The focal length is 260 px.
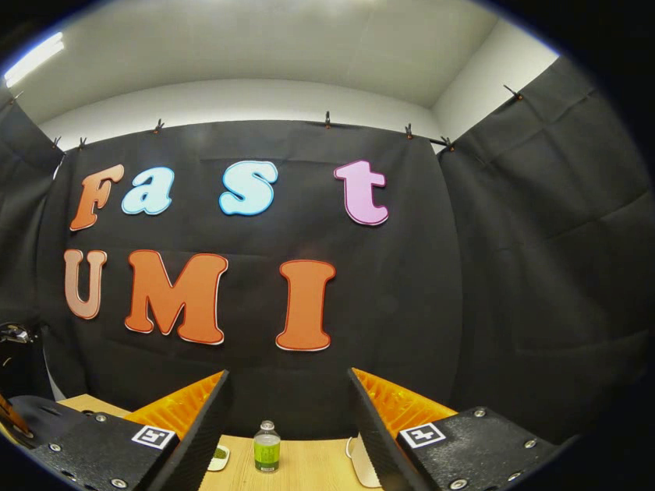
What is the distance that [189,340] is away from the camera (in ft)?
1.96

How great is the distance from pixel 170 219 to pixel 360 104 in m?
2.16

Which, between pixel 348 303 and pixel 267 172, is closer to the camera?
pixel 348 303

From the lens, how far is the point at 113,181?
69.0cm

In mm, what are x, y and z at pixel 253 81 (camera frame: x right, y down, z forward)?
(-622, -1853, 1871)

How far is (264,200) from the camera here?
77.3 centimetres

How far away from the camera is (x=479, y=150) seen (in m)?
0.89

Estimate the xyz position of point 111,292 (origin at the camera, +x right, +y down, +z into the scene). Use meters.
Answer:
(-0.705, 0.167, 0.582)

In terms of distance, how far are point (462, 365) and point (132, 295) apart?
3.659 feet

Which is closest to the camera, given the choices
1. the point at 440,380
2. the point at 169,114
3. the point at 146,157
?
the point at 440,380

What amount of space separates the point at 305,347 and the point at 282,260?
0.29m

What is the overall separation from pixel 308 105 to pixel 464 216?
5.668ft

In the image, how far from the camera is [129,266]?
621mm

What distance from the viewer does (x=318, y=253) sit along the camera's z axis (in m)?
0.74

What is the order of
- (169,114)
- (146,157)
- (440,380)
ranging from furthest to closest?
(169,114) → (146,157) → (440,380)

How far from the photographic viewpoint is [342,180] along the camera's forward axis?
847 mm

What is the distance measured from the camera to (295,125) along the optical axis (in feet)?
3.05

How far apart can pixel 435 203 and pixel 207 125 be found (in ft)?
3.24

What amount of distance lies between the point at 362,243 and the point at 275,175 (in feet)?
1.29

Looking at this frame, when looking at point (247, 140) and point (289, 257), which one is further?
point (247, 140)

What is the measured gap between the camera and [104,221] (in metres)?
0.64

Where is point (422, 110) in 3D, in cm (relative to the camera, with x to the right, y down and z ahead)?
(111.5, -169.8, 225.3)
